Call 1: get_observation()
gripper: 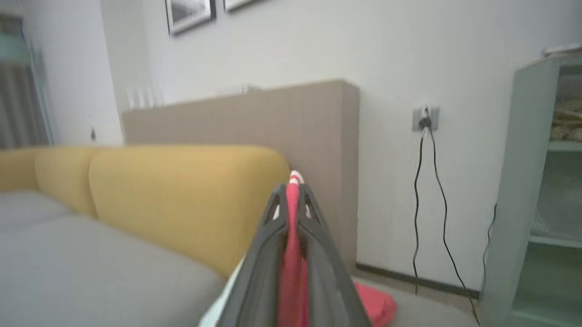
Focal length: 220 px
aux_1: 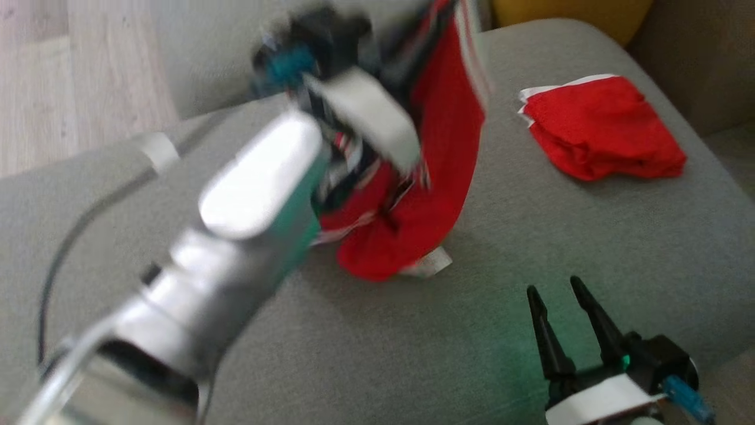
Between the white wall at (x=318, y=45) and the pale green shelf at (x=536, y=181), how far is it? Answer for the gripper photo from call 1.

91.2 cm

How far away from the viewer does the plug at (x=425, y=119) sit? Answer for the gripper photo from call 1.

85.1 cm

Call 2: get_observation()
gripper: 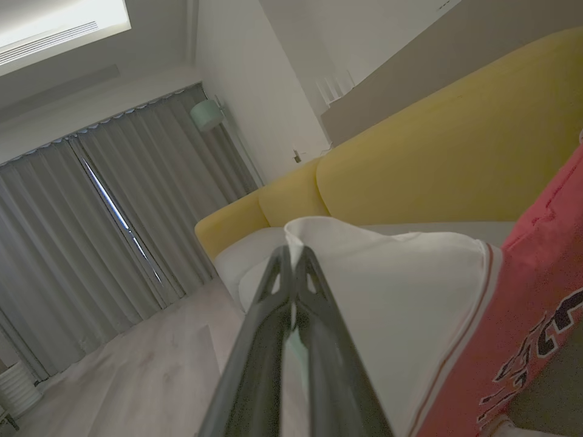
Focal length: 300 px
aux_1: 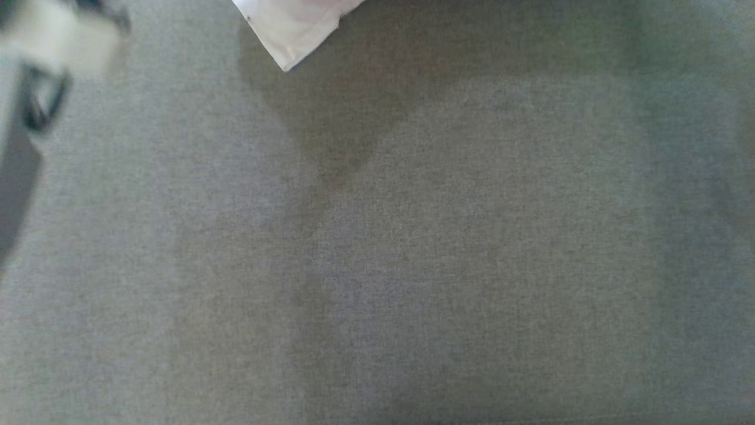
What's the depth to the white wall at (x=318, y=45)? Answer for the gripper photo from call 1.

99.7 cm

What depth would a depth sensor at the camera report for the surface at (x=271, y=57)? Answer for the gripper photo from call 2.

187.9 cm

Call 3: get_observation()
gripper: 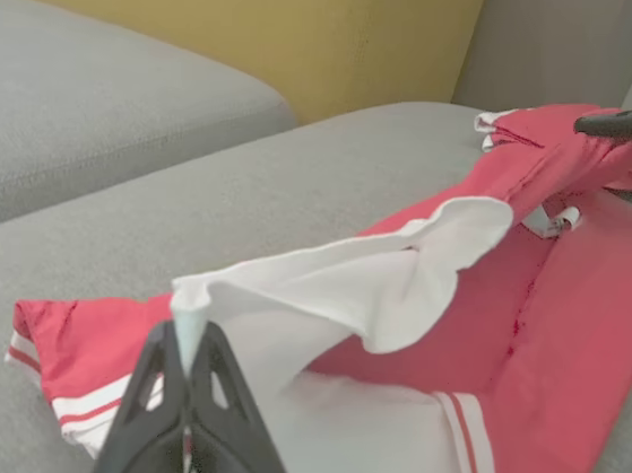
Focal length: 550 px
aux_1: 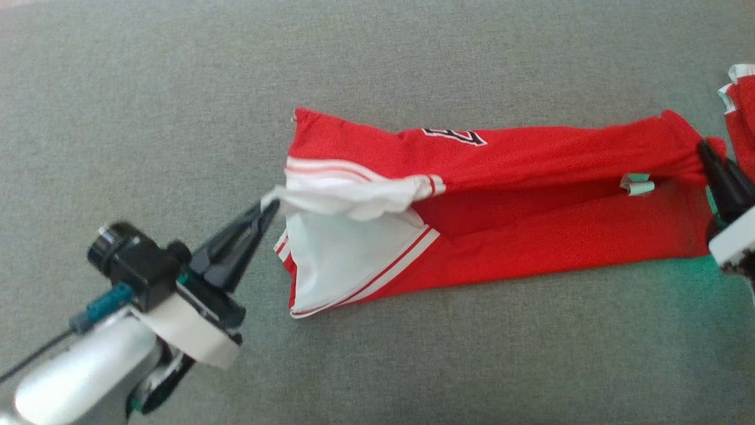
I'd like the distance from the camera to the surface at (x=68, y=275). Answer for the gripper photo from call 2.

291.3 cm

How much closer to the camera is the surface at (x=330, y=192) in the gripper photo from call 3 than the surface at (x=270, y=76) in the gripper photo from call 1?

72.2 cm

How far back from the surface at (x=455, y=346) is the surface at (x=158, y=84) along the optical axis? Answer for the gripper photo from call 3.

38.7 cm

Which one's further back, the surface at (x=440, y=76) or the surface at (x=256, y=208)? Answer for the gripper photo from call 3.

The surface at (x=440, y=76)

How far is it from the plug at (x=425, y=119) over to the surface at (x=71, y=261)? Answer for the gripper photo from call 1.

124.9 cm

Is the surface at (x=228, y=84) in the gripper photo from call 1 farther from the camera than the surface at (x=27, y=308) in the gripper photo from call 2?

No

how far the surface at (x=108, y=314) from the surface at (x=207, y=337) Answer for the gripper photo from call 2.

184.2 cm

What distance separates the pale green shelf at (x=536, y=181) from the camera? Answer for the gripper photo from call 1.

54.2 cm

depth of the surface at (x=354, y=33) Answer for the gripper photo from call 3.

77.2 cm

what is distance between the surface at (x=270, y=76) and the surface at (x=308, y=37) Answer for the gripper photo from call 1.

26.0 cm

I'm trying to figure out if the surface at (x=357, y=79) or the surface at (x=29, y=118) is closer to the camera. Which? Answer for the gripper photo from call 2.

The surface at (x=357, y=79)

